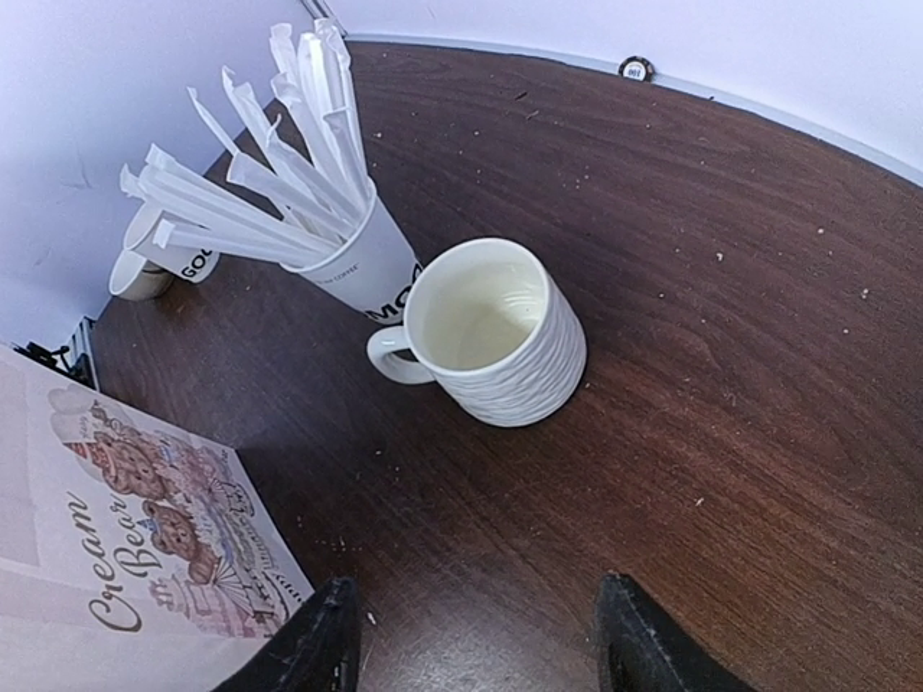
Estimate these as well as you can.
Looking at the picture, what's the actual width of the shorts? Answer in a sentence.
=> I'd need a view that shows the shorts, and this one doesn't.
